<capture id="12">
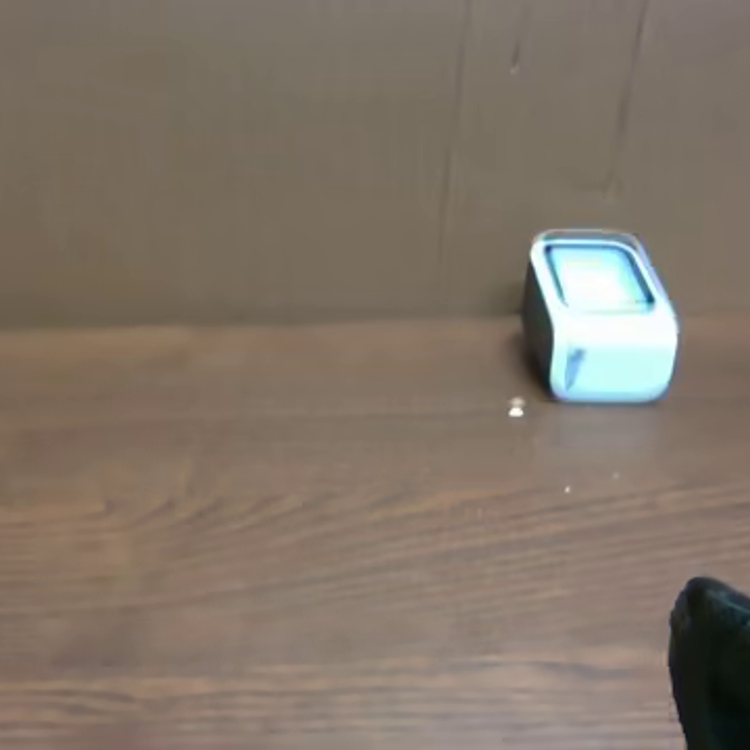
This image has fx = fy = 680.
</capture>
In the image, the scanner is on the right.
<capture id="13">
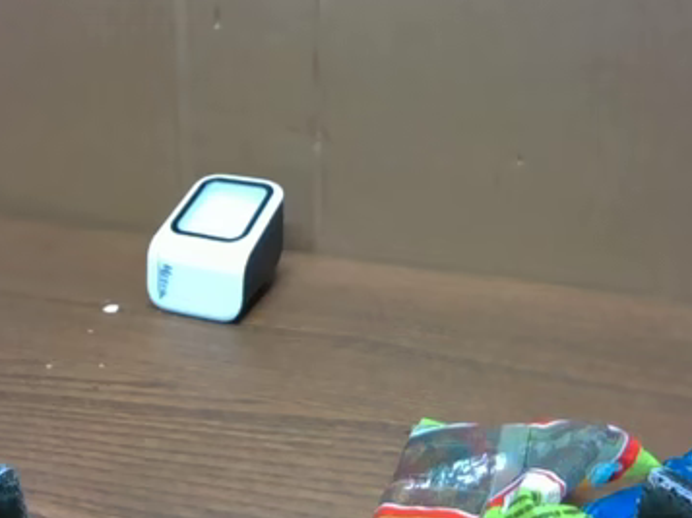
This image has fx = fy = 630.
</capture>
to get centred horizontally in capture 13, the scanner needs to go right.
